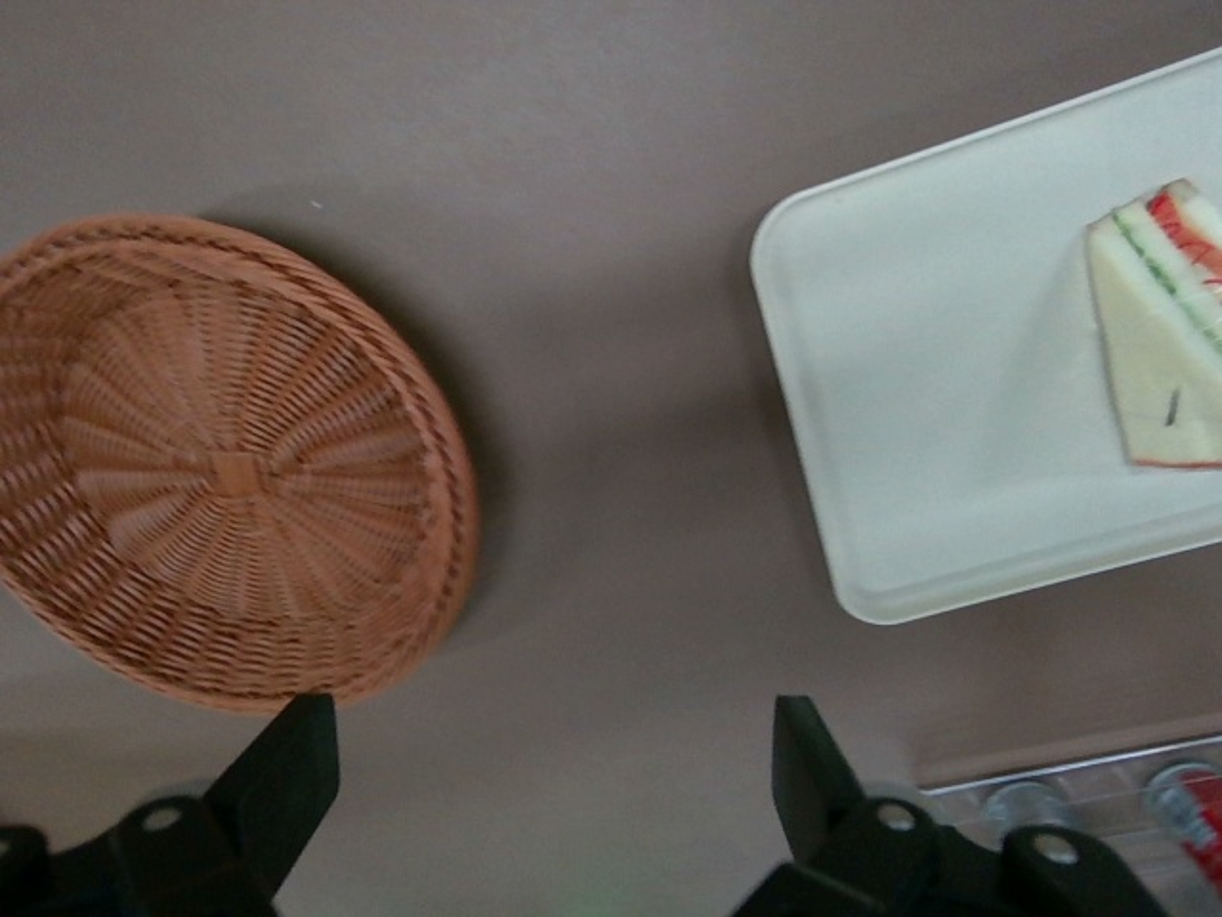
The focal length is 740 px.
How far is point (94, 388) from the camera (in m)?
0.418
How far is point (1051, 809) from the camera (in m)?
0.512
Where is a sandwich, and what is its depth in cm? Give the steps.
Pixel: (1169, 325)
Edge pixels: (1153, 195), (1153, 465)
Apparent size = 465 - 195 = 270 px
Actual size ≈ 14.1 cm
Distance from the camera = focal length × actual size / apparent size = 740 × 14.1 / 270 = 38.6 cm
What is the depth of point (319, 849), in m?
0.575
